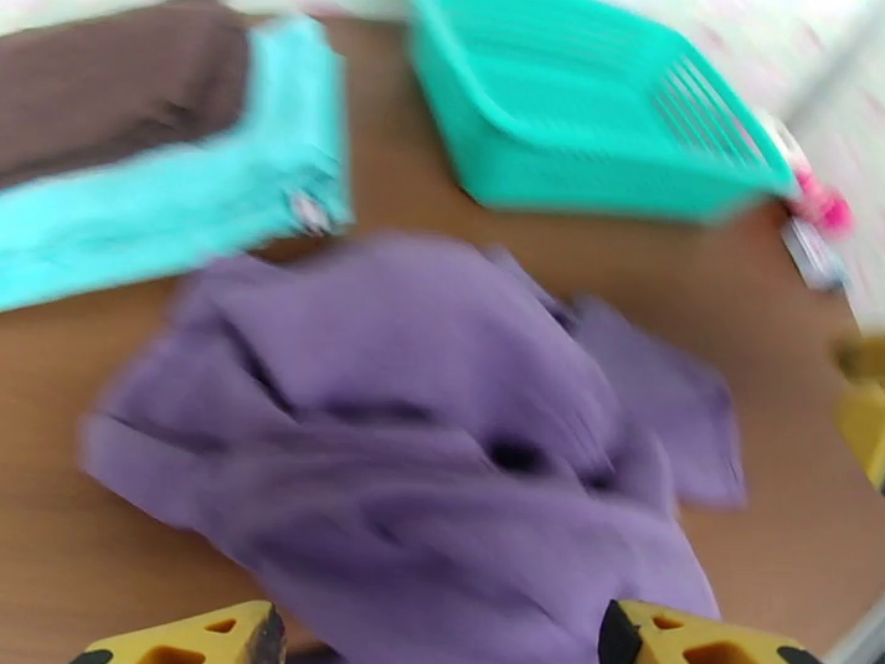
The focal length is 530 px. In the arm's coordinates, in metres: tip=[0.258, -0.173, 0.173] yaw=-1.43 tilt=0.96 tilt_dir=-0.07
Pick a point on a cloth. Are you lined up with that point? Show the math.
Cloth: pixel (427, 457)
Where the gripper would land if lowered straight down: (385, 612)
Gap right in the picture ~ 0.014 m
Gap up in the picture ~ 0.057 m
Picture right, in the arm's axes = (cos(yaw), sin(yaw)) = (cos(-1.43), sin(-1.43)) = (0.140, -0.990)
Picture up, in the arm's axes = (-sin(yaw), cos(yaw)) = (0.990, 0.140)
Move = gap right * picture right + gap up * picture up = 0.014 * (0.140, -0.990) + 0.057 * (0.990, 0.140) = (0.058, -0.006) m
Target = tip + move = (0.258, -0.173) + (0.058, -0.006) = (0.316, -0.179) m
Distance to move = sqrt(0.058**2 + (-0.006)**2) = 0.058 m
Lined up (within 0.02 m)? 0.058 >= 0.02, so no
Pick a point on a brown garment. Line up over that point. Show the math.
Brown garment: pixel (76, 96)
Where the gripper would land if lowered straight down: (385, 612)
Gap right in the picture ~ -0.235 m
Gap up in the picture ~ 0.273 m
Picture right, in the arm's axes = (cos(yaw), sin(yaw)) = (cos(-1.43), sin(-1.43)) = (0.140, -0.990)
Picture up, in the arm's axes = (-sin(yaw), cos(yaw)) = (0.990, 0.140)
Move = gap right * picture right + gap up * picture up = -0.235 * (0.140, -0.990) + 0.273 * (0.990, 0.140) = (0.237, 0.271) m
Target = tip + move = (0.258, -0.173) + (0.237, 0.271) = (0.495, 0.098) m
Distance to move = sqrt(0.237**2 + 0.271**2) = 0.360 m
Lined up already (within 0.02 m)? 0.360 >= 0.02, so no
